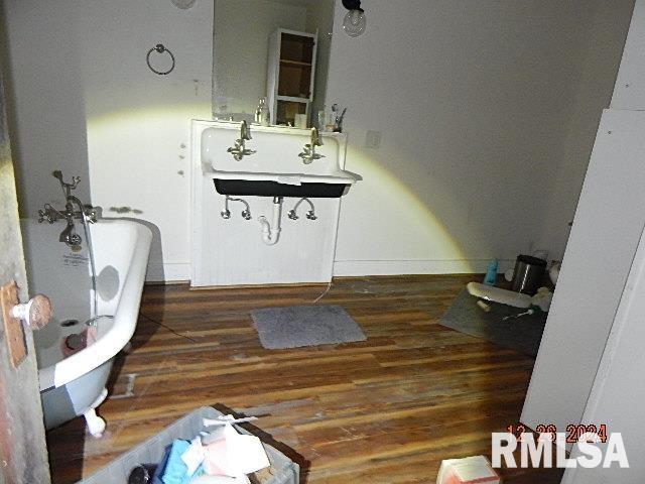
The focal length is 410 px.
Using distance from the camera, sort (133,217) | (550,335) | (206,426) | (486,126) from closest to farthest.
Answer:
(206,426), (550,335), (133,217), (486,126)

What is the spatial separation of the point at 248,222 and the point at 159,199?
0.63 meters

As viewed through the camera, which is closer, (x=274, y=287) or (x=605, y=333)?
(x=605, y=333)

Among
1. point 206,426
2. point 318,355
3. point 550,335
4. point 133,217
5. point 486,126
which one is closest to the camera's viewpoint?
point 206,426

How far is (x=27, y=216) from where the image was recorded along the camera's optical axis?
2.62m

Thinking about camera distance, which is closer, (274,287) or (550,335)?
(550,335)

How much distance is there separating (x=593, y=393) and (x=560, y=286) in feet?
1.54

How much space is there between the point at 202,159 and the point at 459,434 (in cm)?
218

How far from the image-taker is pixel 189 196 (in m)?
2.90

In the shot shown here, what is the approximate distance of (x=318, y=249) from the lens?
329cm

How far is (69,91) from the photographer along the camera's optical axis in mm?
2508

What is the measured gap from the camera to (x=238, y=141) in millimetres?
2814

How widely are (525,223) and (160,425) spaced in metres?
3.57

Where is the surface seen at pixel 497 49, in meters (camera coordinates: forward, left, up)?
(3.35, -1.41, 1.55)

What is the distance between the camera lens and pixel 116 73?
2557mm

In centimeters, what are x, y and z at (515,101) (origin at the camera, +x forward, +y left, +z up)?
(353, -165, 120)

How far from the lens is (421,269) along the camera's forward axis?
3.75 m

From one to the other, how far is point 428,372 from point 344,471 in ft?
2.87

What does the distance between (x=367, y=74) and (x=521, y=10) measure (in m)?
1.44

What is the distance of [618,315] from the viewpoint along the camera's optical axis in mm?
1284

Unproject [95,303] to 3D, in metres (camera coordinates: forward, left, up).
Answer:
(2.28, 1.25, -0.34)

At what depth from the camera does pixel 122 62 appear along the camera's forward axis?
8.38 feet

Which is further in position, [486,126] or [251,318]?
[486,126]
